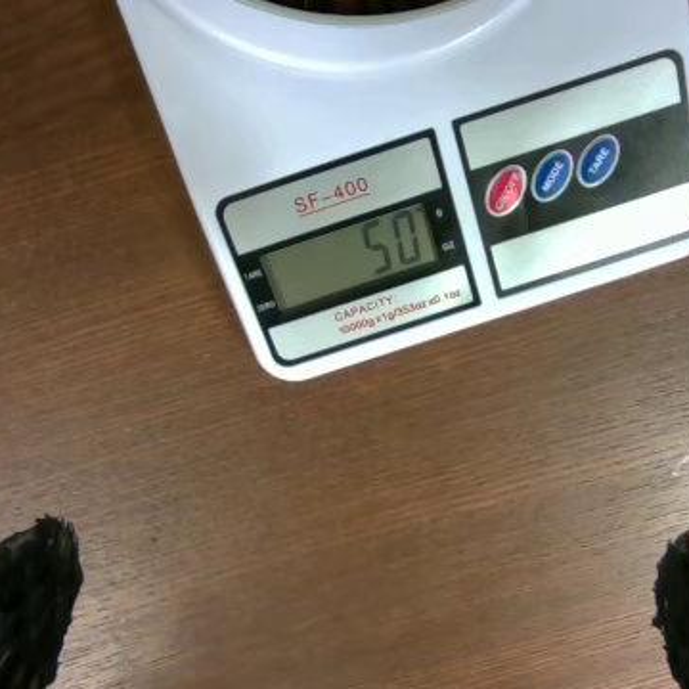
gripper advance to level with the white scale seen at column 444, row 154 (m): 0.118
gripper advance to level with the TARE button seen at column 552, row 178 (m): 0.119
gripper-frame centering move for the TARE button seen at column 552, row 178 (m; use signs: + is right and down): (+0.052, -0.035)
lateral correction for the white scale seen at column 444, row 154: right
